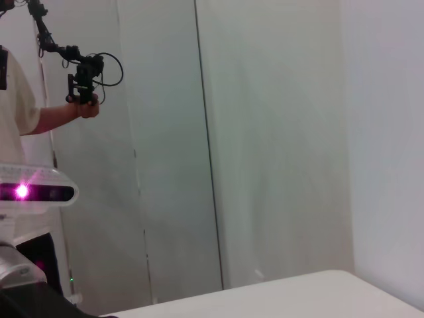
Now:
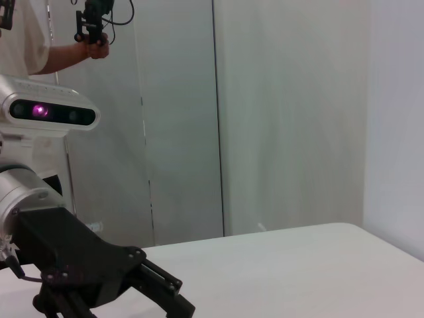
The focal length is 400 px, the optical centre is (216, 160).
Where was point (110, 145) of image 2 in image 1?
[104, 198]
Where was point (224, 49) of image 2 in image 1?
[212, 99]
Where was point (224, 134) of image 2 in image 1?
[217, 180]
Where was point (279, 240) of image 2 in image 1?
[271, 290]
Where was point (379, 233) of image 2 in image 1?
[370, 277]
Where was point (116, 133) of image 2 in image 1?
[110, 186]
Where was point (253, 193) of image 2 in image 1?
[248, 239]
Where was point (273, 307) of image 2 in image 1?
out of view
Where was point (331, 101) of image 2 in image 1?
[314, 147]
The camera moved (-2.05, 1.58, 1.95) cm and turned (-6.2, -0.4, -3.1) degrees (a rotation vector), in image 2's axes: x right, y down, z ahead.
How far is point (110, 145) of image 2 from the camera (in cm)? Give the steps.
Match in image 1: (104, 198)
Lens distortion: small
Corrected for the turn = (104, 198) rotated by (6.2, 0.4, 3.1) degrees = (107, 149)
Parallax in y = 149 - 145 = 4 px, too small to triangulate
Estimated depth ≈ 182.5 cm
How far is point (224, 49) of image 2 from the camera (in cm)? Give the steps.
Match in image 1: (212, 99)
Lens distortion: small
Corrected for the turn = (212, 99) rotated by (6.2, 0.4, 3.1) degrees = (219, 54)
Parallax in x = 219 - 224 = -5 px, too small to triangulate
Estimated depth ≈ 169.7 cm
